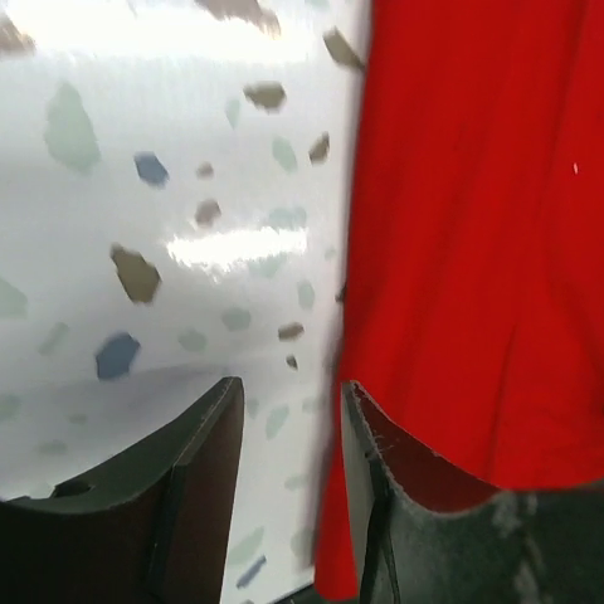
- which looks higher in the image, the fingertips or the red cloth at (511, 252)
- the red cloth at (511, 252)
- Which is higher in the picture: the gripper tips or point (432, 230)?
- point (432, 230)
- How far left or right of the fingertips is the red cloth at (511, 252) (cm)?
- right 9.7 cm
